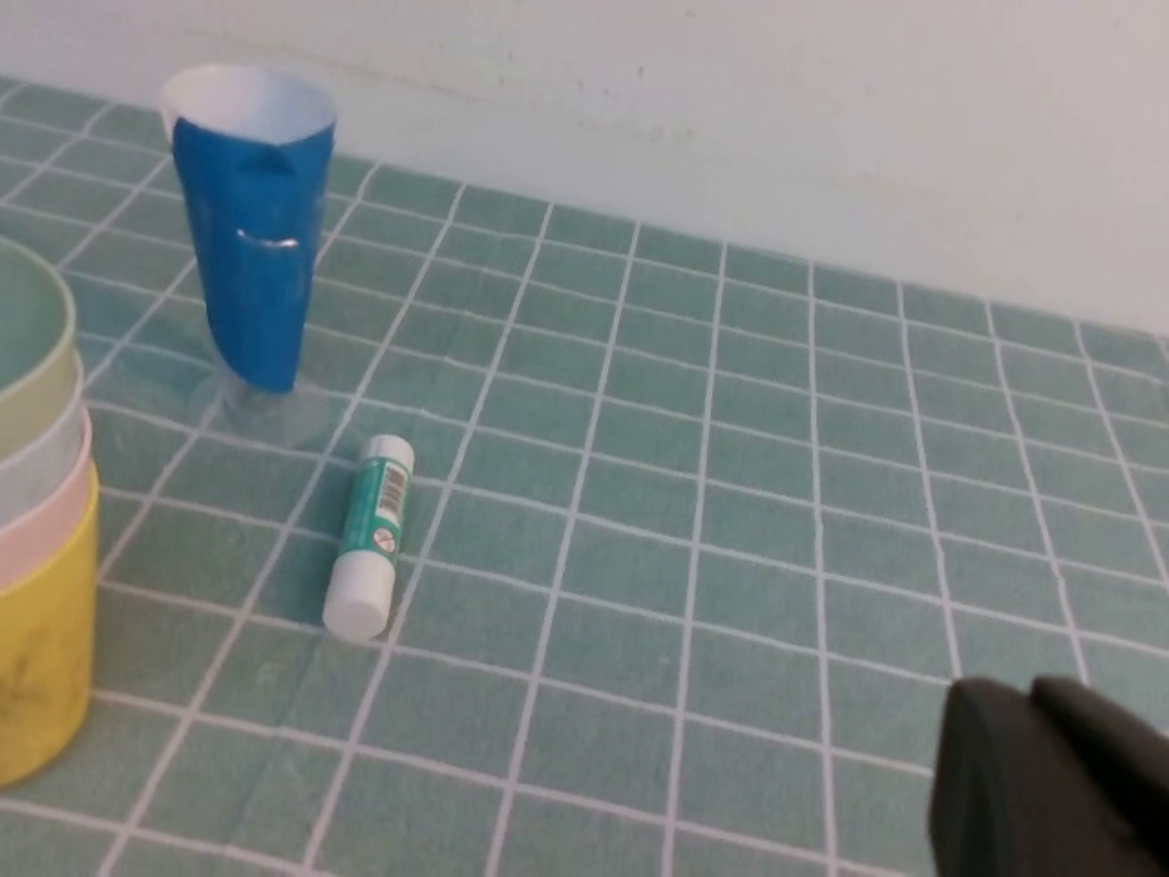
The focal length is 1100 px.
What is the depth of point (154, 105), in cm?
62.5
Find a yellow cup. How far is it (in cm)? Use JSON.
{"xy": [46, 611], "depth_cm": 26.4}
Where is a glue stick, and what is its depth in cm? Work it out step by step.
Pixel: (358, 594)
Opposite edges: (344, 533), (398, 542)
Apparent span = sqrt((398 - 344)^2 + (542 - 533)^2) = 55 px
True span: about 1.8 cm
Depth = focal length * true span / apparent span = 1100 * 1.8 / 55 = 36.0 cm
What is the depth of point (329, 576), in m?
0.38
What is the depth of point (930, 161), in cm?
58.2
